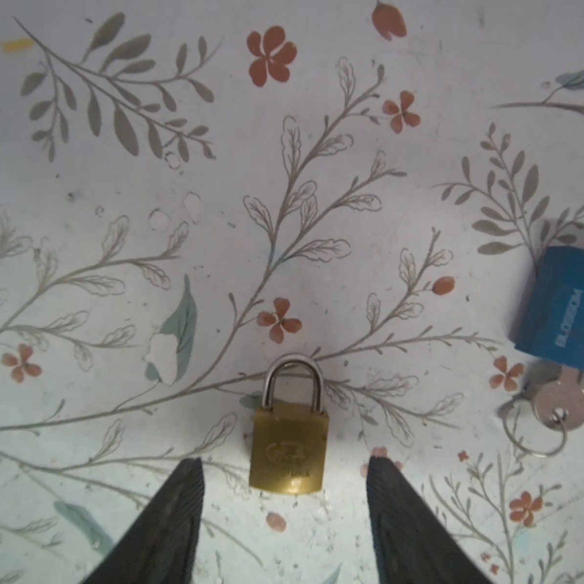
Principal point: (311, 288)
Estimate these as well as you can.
Write the position of the gold padlock relative to the camera as x, y, z, in millimeters, using the axes x right, y forward, z up.
(2, 104, -41)
